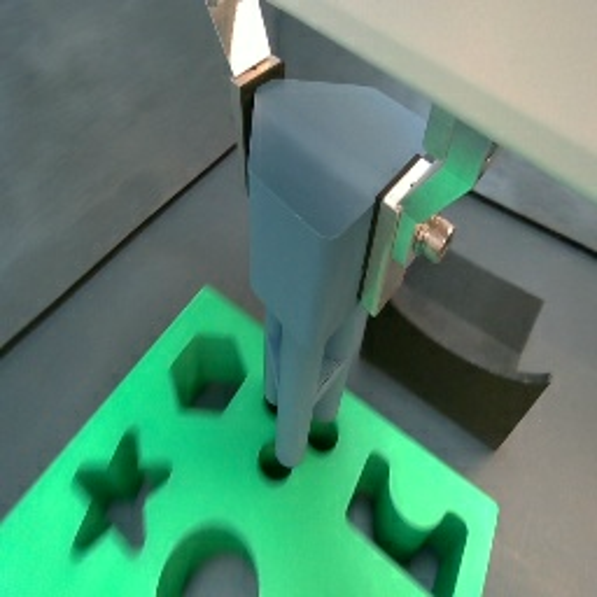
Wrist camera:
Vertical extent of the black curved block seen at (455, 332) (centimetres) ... 6.3
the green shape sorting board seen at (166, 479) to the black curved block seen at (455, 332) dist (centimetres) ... 25.6
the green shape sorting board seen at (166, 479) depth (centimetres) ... 22.8
